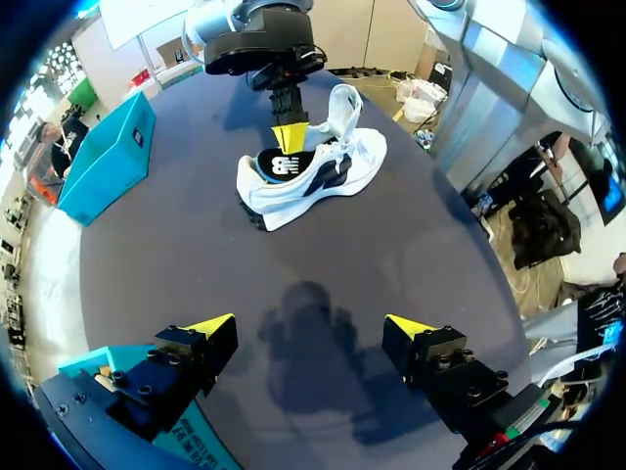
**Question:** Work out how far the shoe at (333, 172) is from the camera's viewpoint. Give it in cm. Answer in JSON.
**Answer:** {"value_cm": 29.7}

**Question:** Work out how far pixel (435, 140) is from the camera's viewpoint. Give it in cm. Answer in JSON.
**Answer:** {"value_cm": 67.0}

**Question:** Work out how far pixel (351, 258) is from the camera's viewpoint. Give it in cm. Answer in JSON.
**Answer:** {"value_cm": 31.6}

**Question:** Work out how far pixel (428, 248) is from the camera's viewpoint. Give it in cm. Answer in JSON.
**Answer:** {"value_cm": 32.2}

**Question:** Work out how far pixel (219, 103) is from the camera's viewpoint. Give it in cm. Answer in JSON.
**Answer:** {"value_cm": 49.0}

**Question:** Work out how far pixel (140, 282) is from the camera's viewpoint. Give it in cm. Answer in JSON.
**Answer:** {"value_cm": 29.2}

